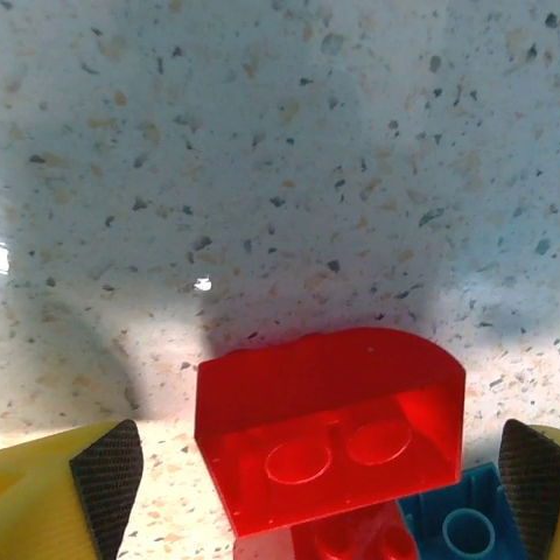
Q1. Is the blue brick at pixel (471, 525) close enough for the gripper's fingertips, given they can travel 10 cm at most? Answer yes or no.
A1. yes

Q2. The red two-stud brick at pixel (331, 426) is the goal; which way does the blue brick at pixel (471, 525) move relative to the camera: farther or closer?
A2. closer

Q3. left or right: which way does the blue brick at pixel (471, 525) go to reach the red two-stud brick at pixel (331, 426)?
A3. left

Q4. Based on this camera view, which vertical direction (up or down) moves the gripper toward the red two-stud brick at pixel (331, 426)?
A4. up

